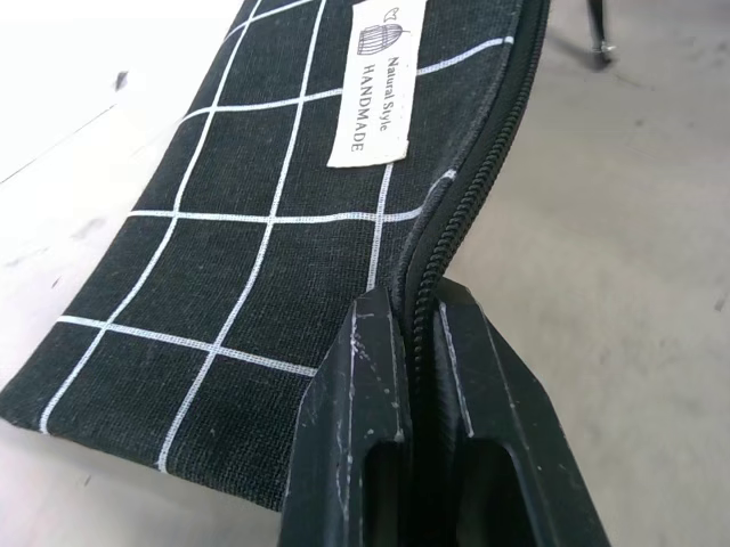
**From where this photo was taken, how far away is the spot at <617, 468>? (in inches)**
3.9 inches.

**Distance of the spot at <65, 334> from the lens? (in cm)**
13.5 centimetres.

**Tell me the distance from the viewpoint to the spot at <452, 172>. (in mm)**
91 millimetres.

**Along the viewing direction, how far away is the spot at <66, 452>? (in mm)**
121 millimetres.

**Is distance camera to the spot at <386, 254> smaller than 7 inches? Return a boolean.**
True

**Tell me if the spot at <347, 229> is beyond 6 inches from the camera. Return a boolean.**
False

